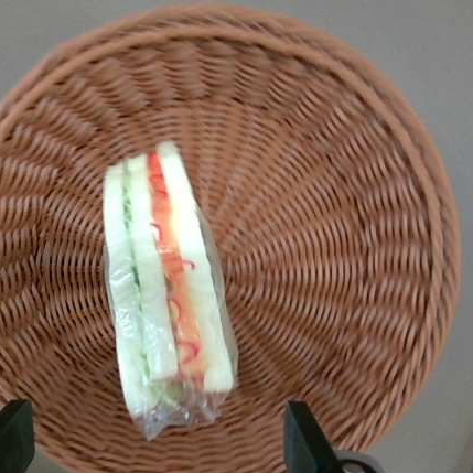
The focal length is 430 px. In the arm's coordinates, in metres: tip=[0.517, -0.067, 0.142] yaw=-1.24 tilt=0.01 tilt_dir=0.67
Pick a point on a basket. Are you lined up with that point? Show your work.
Basket: at (334, 221)
Where the gripper would land: (164, 388)
Offset right in the picture ≈ 0.105 m
Offset up in the picture ≈ 0.065 m
Picture right, in the arm's axes = (cos(yaw), sin(yaw)) = (cos(-1.24), sin(-1.24)) = (0.325, -0.946)
Picture up, in the arm's axes = (-sin(yaw), cos(yaw)) = (0.946, 0.325)
Move = offset right × picture right + offset up × picture up = 0.105 × (0.325, -0.946) + 0.065 × (0.946, 0.325) = (0.096, -0.078) m
Goal = tip + move = (0.517, -0.067) + (0.096, -0.078) = (0.613, -0.145) m
Distance to move = √(0.096² + (-0.078)²) = 0.124 m
Lined up (within 0.02 m)? 0.124 ≥ 0.02, so no
